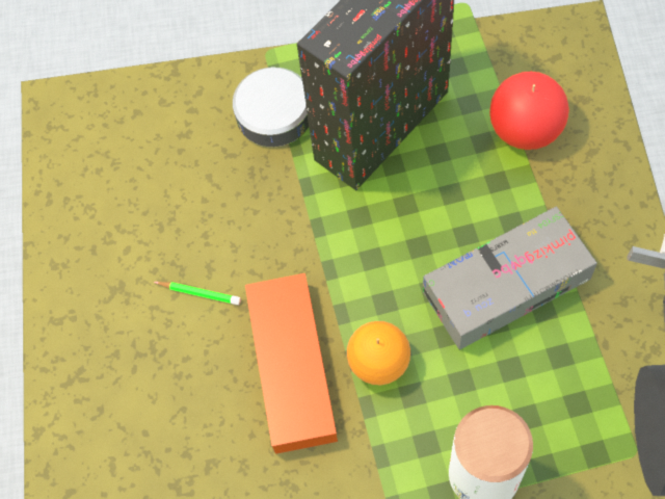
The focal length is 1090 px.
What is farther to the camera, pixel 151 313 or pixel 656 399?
pixel 151 313

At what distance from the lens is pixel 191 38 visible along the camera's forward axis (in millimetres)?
2174

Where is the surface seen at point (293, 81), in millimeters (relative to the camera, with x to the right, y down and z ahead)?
(-42, -181, 1179)

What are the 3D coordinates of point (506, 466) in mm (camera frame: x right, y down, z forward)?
(144, 180, 906)

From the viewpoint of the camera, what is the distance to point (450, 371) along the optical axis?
1070mm

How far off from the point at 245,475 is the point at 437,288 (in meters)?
0.257

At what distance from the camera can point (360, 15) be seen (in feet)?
3.246

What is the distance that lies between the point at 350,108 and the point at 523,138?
0.210m

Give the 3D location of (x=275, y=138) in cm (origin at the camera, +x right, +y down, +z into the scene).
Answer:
(-6.1, -11.8, 116.7)

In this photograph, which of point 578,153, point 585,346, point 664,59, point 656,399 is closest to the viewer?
point 656,399

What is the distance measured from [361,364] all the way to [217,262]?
20.3cm

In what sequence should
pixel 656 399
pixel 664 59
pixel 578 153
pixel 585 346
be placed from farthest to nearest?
pixel 664 59
pixel 578 153
pixel 585 346
pixel 656 399

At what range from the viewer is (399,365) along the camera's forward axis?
103.1 cm

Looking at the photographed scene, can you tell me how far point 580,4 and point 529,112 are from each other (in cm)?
21.2

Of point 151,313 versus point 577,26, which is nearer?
point 151,313

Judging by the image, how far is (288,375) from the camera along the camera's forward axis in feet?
3.433

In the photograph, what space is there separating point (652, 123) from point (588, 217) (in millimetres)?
982

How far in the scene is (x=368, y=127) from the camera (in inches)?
42.33

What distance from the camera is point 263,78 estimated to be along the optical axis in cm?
118.3

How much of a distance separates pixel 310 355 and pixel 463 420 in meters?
0.189

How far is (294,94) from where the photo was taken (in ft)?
3.847

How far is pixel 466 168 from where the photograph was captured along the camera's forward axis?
3.814 ft

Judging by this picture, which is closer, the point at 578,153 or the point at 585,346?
the point at 585,346
